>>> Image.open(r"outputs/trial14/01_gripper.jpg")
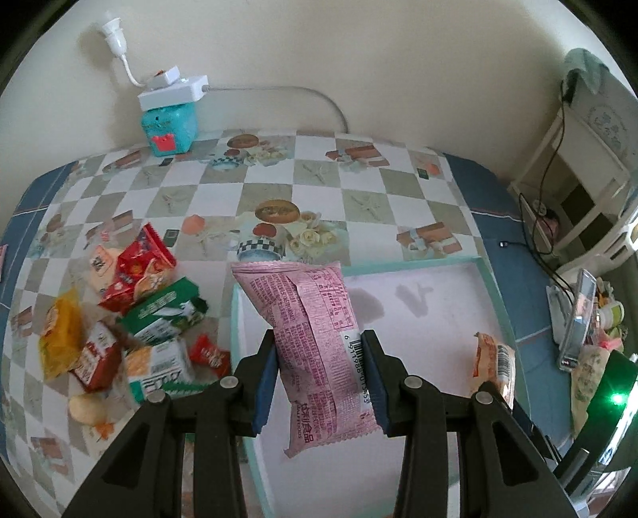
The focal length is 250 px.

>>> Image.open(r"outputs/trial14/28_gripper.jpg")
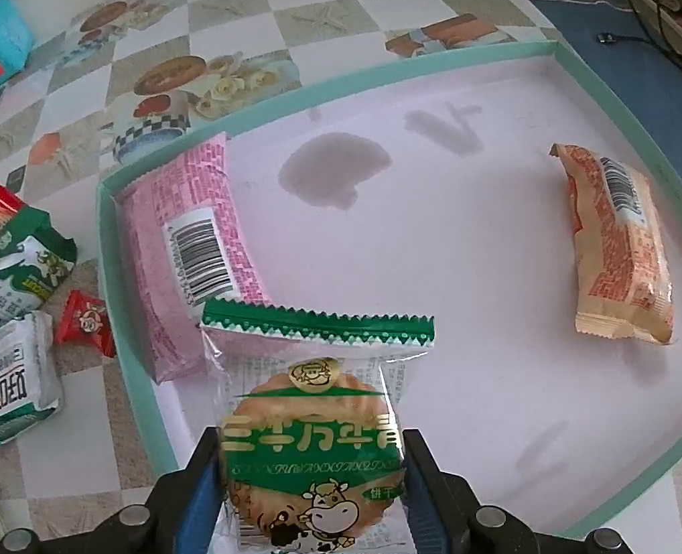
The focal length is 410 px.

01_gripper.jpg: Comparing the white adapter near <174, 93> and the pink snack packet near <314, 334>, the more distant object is the white adapter.
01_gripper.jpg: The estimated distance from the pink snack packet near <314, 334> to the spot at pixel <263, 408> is 4.1 cm.
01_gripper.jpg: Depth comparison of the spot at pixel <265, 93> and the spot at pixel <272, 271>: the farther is the spot at pixel <265, 93>.
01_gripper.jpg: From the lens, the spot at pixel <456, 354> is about 22.7 cm away.
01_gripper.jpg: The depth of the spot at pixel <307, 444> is 9.7 cm.
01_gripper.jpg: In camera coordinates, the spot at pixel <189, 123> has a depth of 30.5 cm.
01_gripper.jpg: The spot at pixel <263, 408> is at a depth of 7.6 cm.
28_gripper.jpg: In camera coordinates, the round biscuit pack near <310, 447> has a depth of 9.6 cm.
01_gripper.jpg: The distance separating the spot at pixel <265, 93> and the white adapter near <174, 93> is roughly 15.2 cm.
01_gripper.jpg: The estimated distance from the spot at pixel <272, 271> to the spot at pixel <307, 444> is 8.8 cm.
